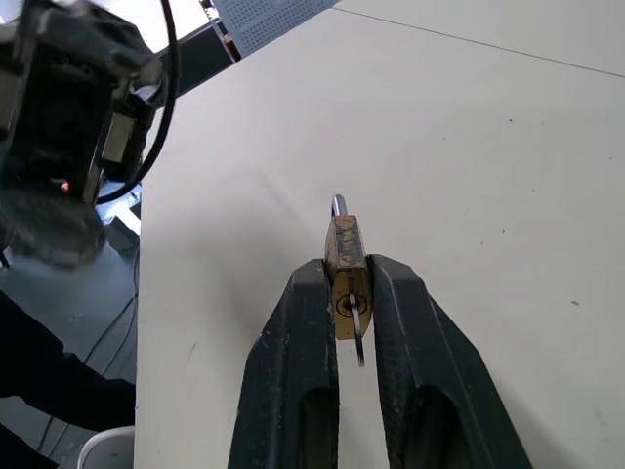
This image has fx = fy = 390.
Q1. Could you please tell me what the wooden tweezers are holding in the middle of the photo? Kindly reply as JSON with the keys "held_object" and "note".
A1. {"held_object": "padlock", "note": "It is held by dark gripper fingers, not wooden tweezers."}

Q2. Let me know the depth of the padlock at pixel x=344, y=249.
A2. 0.096 m

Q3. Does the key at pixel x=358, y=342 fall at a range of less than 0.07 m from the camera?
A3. no

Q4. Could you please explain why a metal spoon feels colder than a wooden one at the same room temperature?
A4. Metal conducts heat away from your hand faster than wood does.

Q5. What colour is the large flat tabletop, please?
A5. White or off-white

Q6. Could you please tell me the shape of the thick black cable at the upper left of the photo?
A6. A curved arc

